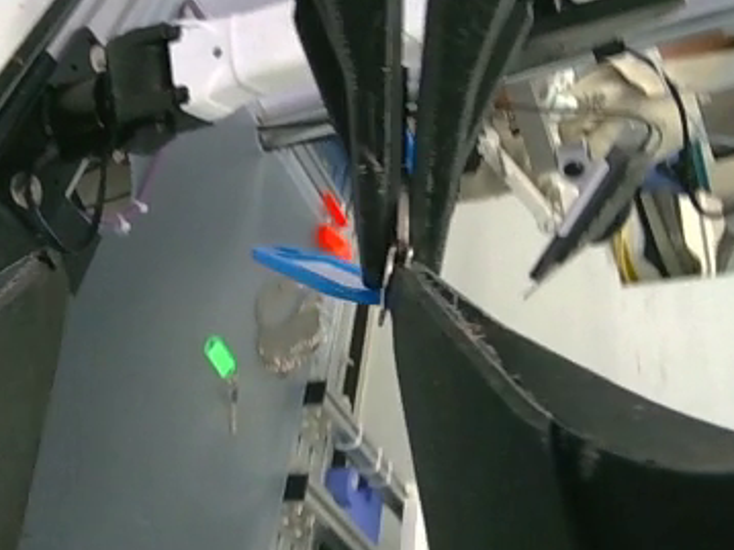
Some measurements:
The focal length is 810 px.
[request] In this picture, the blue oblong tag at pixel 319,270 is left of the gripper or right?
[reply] right
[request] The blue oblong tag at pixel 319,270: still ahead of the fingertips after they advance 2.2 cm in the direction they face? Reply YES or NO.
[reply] NO
